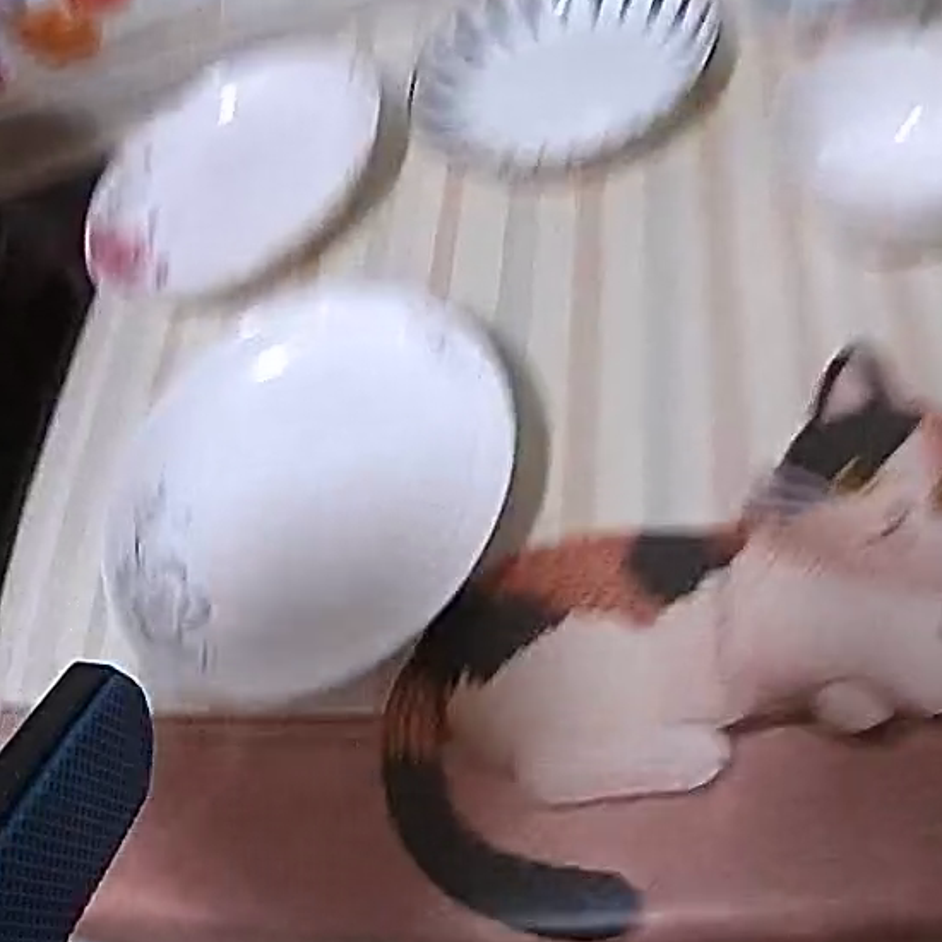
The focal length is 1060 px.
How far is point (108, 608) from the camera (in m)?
0.469
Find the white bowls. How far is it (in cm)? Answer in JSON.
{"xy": [912, 132], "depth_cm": 49.5}
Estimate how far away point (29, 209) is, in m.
0.695
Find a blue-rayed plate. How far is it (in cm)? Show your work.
Location: (569, 55)
Edge pixels: (419, 127), (723, 7)
Span in the image = √((723 - 419)² + (127 - 7)²) = 327 px
Actual span ≈ 18.7 cm
Distance from the camera = focal length · actual span / span in the image = 1060 · 18.7 / 327 = 60.6 cm
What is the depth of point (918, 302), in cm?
45.0
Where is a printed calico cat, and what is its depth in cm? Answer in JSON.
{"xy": [766, 596], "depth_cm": 38.9}
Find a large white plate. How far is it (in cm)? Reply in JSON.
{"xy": [312, 511], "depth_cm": 47.0}
